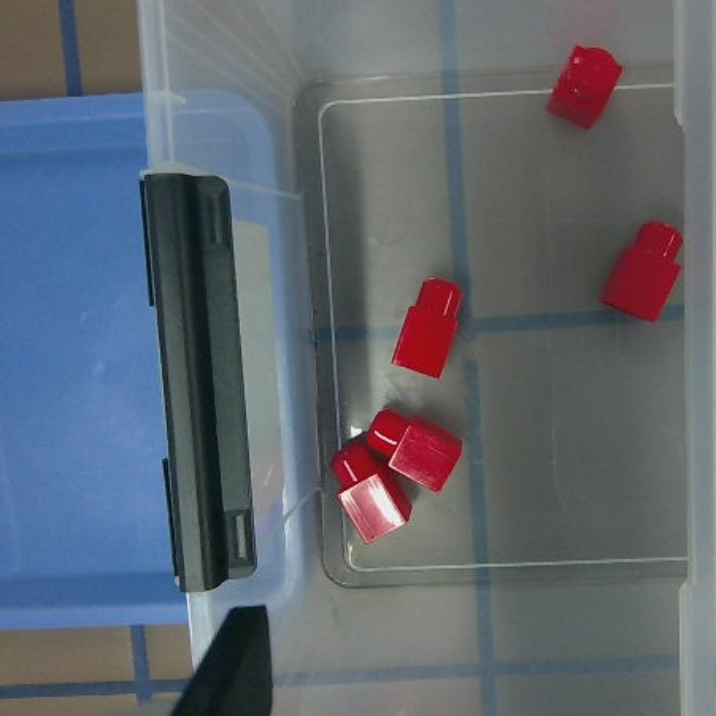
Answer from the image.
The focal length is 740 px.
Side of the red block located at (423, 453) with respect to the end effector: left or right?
Left
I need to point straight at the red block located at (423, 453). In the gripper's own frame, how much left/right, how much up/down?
Left: 0.021 m, then down: 0.035 m
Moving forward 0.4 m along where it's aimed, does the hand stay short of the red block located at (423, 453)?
No
